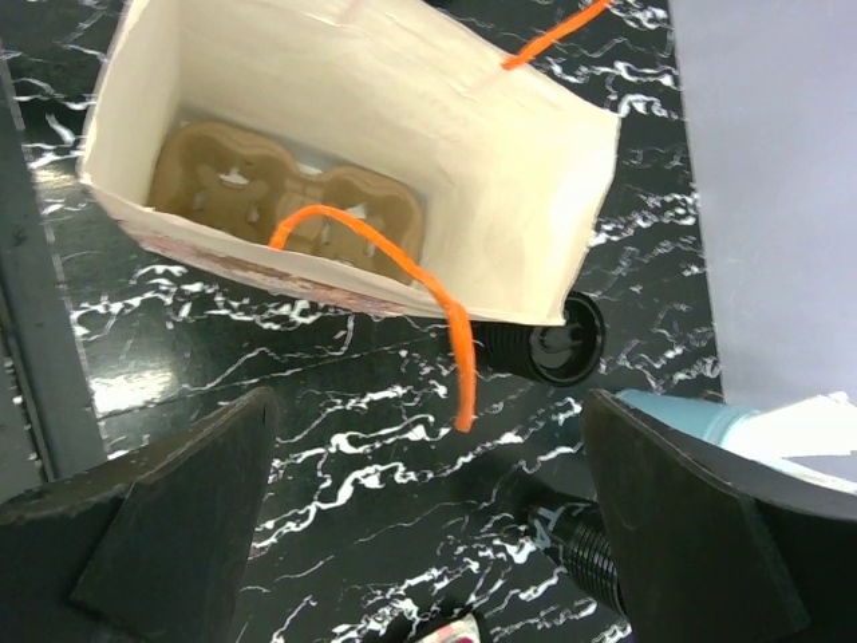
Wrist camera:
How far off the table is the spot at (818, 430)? roughly 198 mm
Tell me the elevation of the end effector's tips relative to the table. roughly 336 mm
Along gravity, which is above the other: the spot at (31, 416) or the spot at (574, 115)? the spot at (574, 115)
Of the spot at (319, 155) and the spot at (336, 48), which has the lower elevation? the spot at (319, 155)
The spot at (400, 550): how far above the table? roughly 0 mm
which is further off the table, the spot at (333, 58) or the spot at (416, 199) the spot at (333, 58)
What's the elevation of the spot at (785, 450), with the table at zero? roughly 167 mm
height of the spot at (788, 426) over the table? roughly 182 mm
